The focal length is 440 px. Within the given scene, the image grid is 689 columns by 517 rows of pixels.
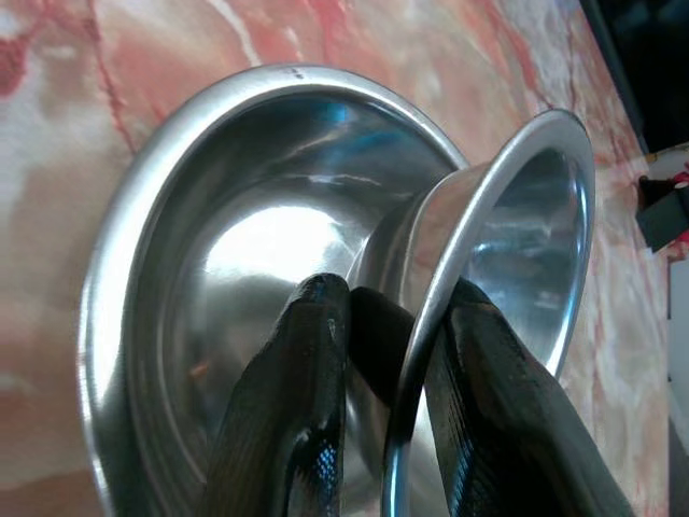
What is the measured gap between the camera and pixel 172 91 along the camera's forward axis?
0.472 feet

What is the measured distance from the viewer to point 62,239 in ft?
0.368

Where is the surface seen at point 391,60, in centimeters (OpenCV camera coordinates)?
(2.2, -11.0, 24.0)

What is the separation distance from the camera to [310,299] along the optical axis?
79 mm

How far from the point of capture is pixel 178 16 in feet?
0.504

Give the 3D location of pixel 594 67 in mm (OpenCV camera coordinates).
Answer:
(324, -257, 579)

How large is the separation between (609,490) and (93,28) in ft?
0.555

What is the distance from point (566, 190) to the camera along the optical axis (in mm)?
142

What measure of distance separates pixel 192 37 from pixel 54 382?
0.122 meters

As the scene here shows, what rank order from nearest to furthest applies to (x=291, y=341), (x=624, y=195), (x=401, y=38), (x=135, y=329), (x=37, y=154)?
(x=291, y=341) → (x=135, y=329) → (x=37, y=154) → (x=401, y=38) → (x=624, y=195)

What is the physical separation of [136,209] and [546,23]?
0.514 m

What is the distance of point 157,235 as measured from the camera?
0.107m

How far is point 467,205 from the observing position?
7.9cm

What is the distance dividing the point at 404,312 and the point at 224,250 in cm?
7.1

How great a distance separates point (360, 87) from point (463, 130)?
5.90 inches

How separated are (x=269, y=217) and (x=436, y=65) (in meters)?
0.181

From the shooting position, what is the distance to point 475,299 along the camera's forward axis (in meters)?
0.078

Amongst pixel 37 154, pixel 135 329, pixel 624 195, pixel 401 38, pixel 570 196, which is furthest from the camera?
pixel 624 195

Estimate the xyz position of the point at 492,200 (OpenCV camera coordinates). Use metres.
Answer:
(0.027, -0.011, 0.084)

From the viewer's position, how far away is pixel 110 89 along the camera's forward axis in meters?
0.131

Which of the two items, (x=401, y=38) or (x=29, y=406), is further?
(x=401, y=38)

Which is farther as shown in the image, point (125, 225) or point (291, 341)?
point (125, 225)

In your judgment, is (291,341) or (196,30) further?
(196,30)
